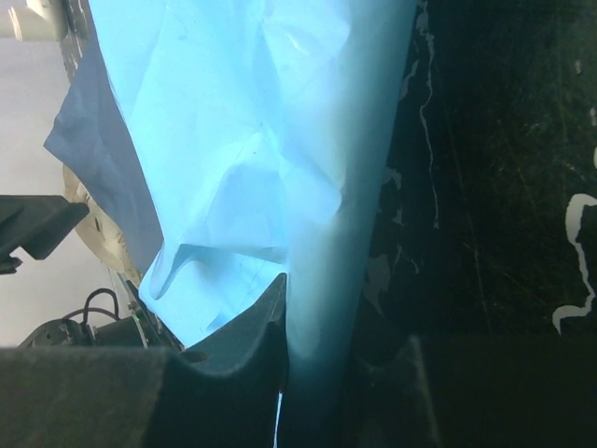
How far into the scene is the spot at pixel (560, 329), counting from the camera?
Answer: Approximately 3.3 in.
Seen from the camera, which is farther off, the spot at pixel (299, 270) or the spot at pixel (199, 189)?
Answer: The spot at pixel (199, 189).
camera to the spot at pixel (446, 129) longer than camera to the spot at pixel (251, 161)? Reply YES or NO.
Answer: NO.
